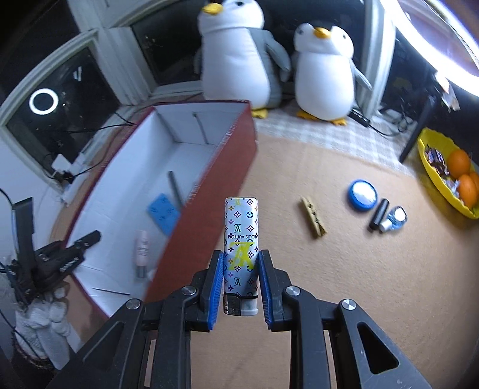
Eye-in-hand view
In the robot's view, is the lighter narrower than 1 centimeter? Answer yes or no.
no

Taking the lighter as reference, does the black cylinder lie to the right or left of it in the picture?
right

Would a robot that picked up the lighter and carried it to the black cylinder need to move it farther from the camera or closer to the camera?
farther

